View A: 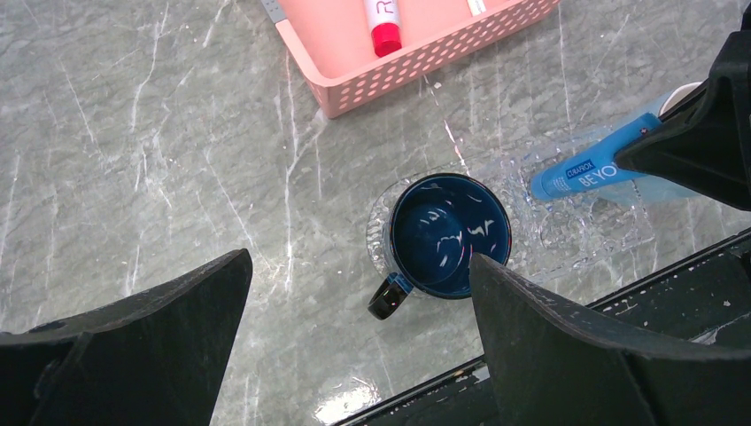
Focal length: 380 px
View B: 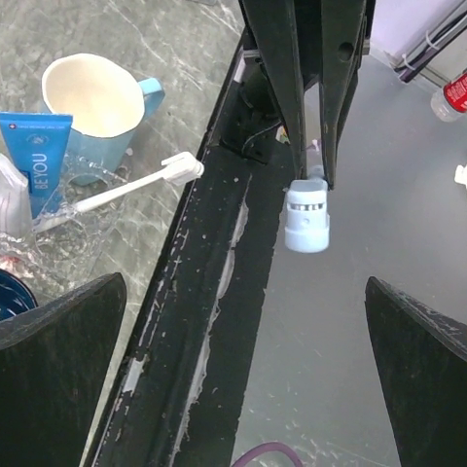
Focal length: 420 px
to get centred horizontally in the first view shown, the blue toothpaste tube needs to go left.
